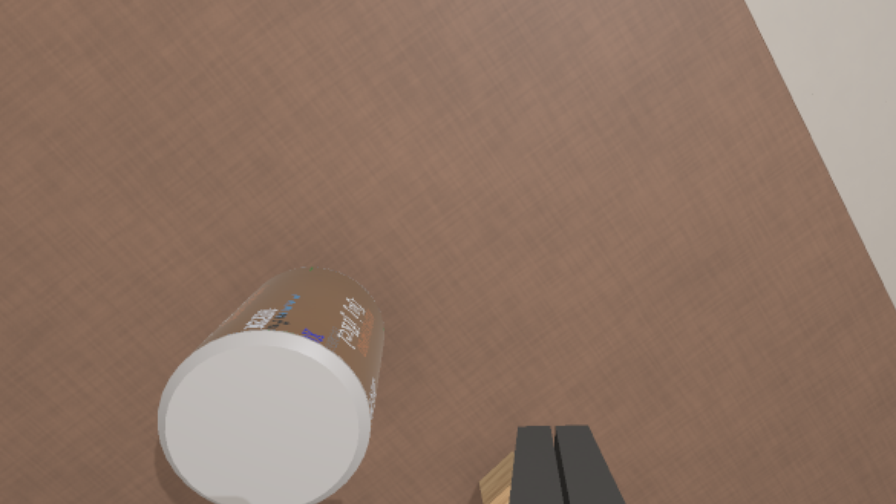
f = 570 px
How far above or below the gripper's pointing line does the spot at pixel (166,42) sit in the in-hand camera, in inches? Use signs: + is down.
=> -3.7
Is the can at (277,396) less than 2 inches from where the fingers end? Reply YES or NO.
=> NO
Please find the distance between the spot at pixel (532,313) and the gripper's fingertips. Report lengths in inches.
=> 8.1
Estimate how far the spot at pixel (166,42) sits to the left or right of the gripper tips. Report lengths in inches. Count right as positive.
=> -6.6
